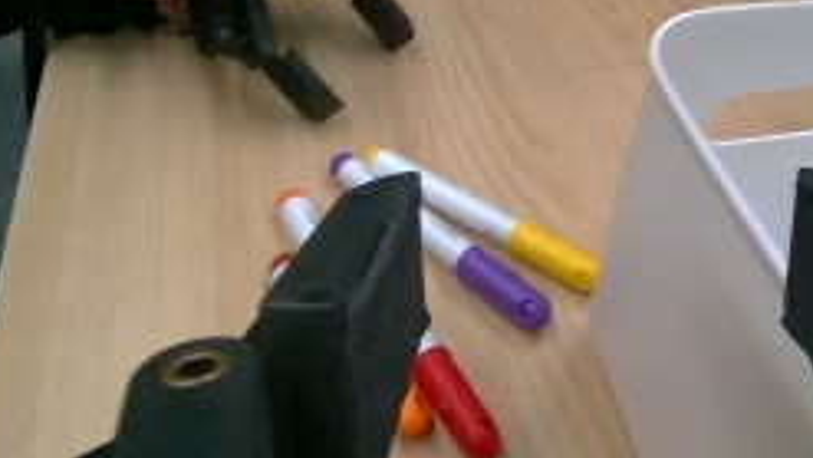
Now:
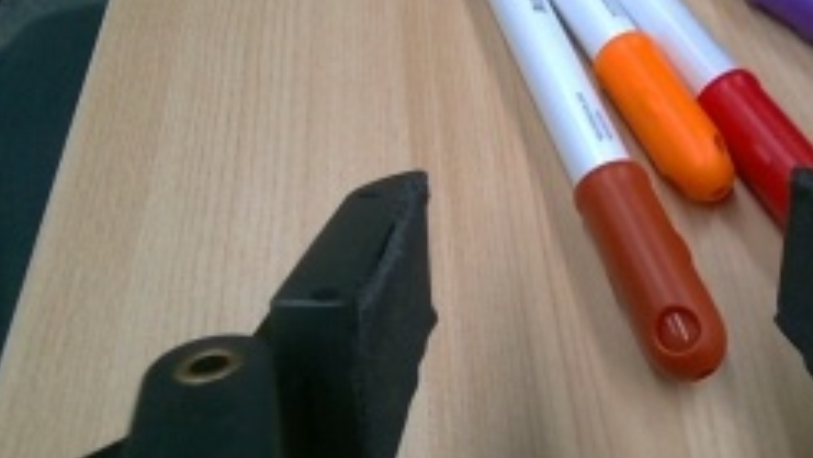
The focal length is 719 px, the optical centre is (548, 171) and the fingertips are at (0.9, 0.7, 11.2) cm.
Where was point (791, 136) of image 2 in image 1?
[465, 392]
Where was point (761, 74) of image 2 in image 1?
[458, 341]
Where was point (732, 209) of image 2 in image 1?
[433, 439]
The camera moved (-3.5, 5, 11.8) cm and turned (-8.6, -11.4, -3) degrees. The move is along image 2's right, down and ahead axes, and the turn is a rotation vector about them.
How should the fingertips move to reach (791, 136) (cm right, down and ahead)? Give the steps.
Match in image 1: (465, 392)
Lens distortion: small
Without the rotation = (465, 392) rotated by (8.6, 11.4, 3) degrees = (601, 277)
Disparity in x = 601 − 791 = -190 px
Pixels from centre = 601 − 548 = 53 px
Depth = (focal length × move right − pixels from centre × move ahead) / disparity = (719 × (-3.5) − 53 × 11.8) / (-190) = (-2516.5 − 625.4) / (-190) = -3141.9 / (-190) = 16.5 cm
Right of the camera = (x − centre x) × depth / focal length = (791 − 548) × 16.5 / 719 = 5.6 cm
Down from the camera = (y − centre y) × depth / focal length = (136 − 171) × 16.5 / 719 = -0.8 cm
Offset = (right, down, depth) − fingertips = (5.6, -0.8, 16.5) − (0.9, 0.7, 11.2) = (4.7, -1.5, 5.3) cm
Between the fingers? no
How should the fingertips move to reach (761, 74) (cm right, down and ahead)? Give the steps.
Match in image 1: (458, 341)
Lens distortion: small
Without the rotation = (458, 341) rotated by (8.6, 11.4, 3) degrees = (597, 228)
Disparity in x = 597 − 761 = -164 px
Pixels from centre = 597 − 548 = 49 px
Depth = (focal length × move right − pixels from centre × move ahead) / disparity = (719 × (-3.5) − 49 × 11.8) / (-164) = (-2516.5 − 578.2) / (-164) = -3094.7 / (-164) = 18.9 cm
Right of the camera = (x − centre x) × depth / focal length = (761 − 548) × 18.9 / 719 = 5.6 cm
Down from the camera = (y − centre y) × depth / focal length = (74 − 171) × 18.9 / 719 = -2.5 cm
Offset = (right, down, depth) − fingertips = (5.6, -2.5, 18.9) − (0.9, 0.7, 11.2) = (4.7, -3.2, 7.7) cm
Between the fingers? no
